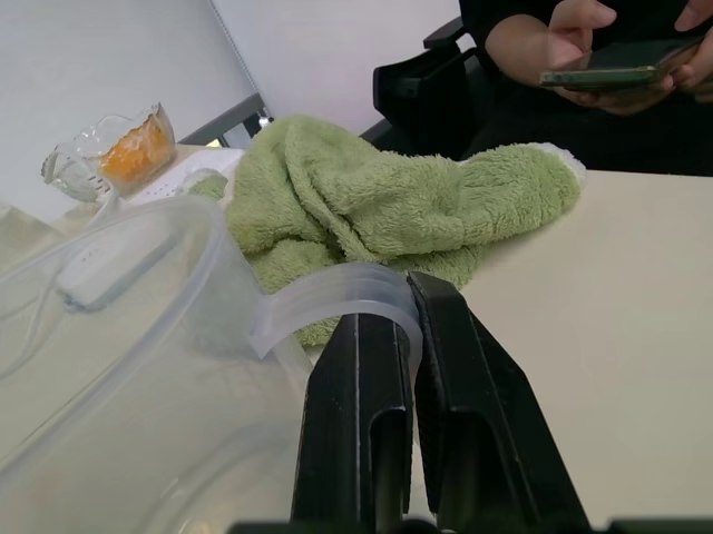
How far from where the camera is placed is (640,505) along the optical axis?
0.375ft

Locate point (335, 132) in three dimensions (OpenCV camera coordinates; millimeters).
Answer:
(-9, -69, 228)

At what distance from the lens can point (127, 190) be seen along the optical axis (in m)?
0.525

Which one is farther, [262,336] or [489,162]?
[489,162]

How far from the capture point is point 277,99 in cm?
87.9

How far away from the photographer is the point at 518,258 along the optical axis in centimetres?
20.3

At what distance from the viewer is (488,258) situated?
209 mm

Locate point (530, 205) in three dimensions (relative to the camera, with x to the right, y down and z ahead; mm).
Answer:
(80, -28, 200)

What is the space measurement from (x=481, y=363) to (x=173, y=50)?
0.925m

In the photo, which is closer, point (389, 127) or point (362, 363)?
point (362, 363)

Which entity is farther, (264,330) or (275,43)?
(275,43)

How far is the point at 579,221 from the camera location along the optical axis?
0.209 m

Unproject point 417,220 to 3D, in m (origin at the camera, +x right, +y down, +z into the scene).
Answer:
(0.026, -0.019, 0.181)

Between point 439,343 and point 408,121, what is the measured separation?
793 millimetres

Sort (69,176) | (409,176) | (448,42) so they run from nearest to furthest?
1. (409,176)
2. (69,176)
3. (448,42)

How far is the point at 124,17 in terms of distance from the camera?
0.769 metres

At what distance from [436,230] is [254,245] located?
0.084 metres

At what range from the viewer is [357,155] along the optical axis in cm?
21.9

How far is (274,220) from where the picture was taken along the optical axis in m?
0.206

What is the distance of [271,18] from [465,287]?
2.598 ft

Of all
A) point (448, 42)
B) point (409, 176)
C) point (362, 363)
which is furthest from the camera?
point (448, 42)

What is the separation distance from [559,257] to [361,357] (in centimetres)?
15.8
